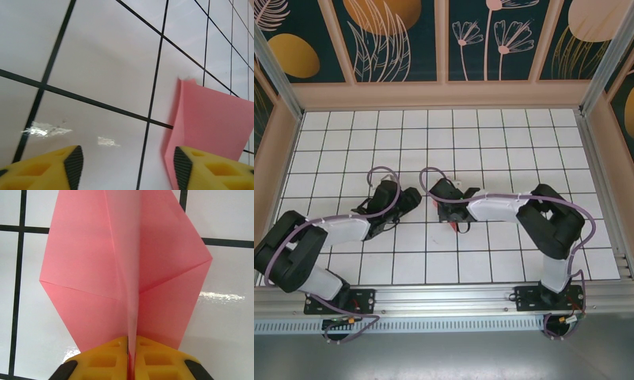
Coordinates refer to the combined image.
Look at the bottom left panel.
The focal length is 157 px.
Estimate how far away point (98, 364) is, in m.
0.071
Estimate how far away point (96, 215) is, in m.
0.093
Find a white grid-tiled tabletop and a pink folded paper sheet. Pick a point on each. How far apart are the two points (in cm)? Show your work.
White grid-tiled tabletop: pixel (226, 221), depth: about 8.7 cm
Pink folded paper sheet: pixel (131, 269), depth: about 9.3 cm
Gap across the image: about 5.9 cm
Depth gap = 9.3 - 8.7 = 0.6 cm
Distance = sqrt(gap across the image^2 + depth gap^2) = sqrt(5.9^2 + 0.6^2) = 5.9 cm
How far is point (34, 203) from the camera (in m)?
0.100
